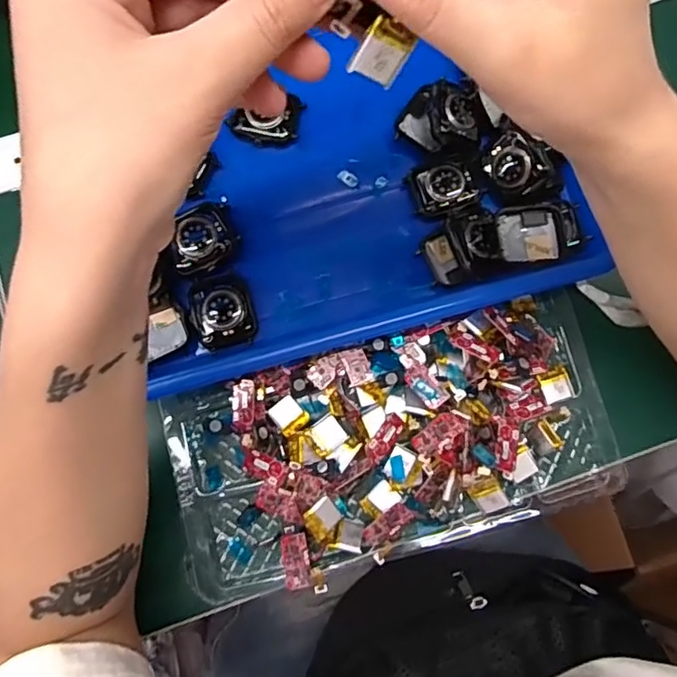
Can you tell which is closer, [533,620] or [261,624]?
[533,620]

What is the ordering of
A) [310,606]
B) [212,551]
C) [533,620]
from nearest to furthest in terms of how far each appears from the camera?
[212,551] → [533,620] → [310,606]

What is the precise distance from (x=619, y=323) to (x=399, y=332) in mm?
144

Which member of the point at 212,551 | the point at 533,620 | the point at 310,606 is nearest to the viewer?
the point at 212,551

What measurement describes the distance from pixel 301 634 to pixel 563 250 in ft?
1.183

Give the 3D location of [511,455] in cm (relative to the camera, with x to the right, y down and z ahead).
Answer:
(10.0, 6.8, 33.1)

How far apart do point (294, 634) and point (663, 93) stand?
0.452m

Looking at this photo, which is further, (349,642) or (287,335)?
(349,642)

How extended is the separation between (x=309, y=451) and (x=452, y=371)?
0.097 metres

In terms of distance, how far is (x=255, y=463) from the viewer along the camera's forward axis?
337mm

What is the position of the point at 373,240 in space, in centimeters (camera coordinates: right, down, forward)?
(2.2, -6.1, 35.9)

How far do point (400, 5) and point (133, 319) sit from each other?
0.130m

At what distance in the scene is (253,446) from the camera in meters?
0.340

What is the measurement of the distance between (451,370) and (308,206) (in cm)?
13.6

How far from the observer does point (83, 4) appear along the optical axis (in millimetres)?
146

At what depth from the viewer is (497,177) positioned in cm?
35.2

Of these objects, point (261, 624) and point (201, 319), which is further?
point (261, 624)

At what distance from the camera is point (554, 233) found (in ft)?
1.134

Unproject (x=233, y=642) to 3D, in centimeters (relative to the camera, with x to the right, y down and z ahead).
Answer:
(-8.9, 25.7, 48.4)

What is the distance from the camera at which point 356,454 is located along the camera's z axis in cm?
33.6

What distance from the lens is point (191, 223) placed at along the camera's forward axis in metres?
0.334

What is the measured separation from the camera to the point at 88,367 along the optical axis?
0.617ft

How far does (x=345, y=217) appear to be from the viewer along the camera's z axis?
36.2cm
